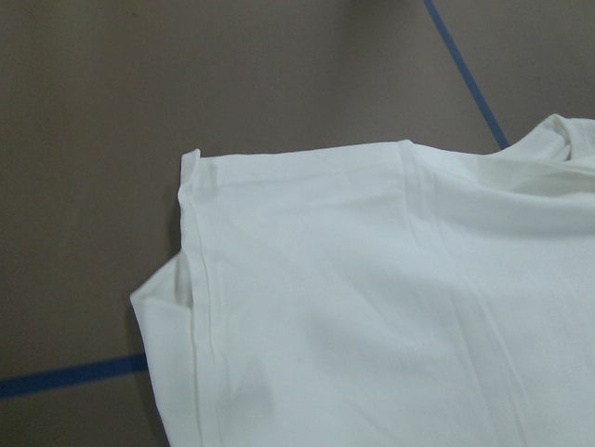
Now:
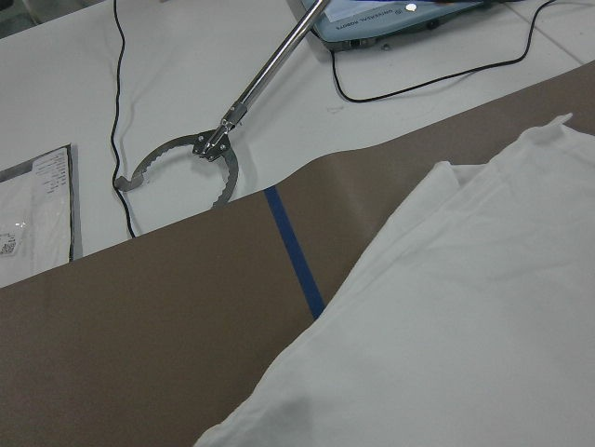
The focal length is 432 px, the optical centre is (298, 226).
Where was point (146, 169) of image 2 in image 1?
out of view
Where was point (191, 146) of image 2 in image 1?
out of view
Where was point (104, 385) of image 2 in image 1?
out of view
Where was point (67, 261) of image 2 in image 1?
out of view
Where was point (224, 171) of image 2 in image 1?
out of view
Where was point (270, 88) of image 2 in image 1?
out of view
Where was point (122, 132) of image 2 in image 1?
out of view
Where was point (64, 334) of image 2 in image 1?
out of view
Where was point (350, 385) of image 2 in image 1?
out of view
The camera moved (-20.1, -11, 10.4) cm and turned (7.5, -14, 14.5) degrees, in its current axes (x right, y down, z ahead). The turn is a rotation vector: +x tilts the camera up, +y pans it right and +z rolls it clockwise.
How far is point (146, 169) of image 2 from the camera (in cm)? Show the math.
Match in image 1: out of view, so can't triangulate
Estimated depth ≈ 52.4 cm
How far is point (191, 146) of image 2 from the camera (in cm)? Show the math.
Match in image 1: out of view, so can't triangulate
Estimated depth ≈ 54.9 cm
